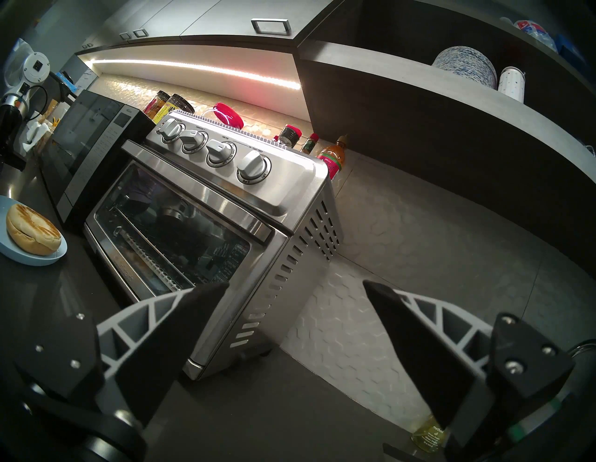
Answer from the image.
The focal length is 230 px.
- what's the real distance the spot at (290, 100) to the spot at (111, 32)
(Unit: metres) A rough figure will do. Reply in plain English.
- Taking depth into account, the spot at (290, 100) and the spot at (111, 32) are 1.35 m apart.
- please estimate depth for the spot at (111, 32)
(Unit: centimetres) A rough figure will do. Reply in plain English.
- From the lens, the spot at (111, 32) is about 98 cm away.
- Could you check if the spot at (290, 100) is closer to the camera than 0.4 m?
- No
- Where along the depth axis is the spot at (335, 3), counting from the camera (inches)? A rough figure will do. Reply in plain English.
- The z-distance from the camera to the spot at (335, 3) is 19 in.
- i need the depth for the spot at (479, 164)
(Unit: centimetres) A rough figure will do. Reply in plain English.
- The spot at (479, 164) appears at a camera distance of 46 cm.
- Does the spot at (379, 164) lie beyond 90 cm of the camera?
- No
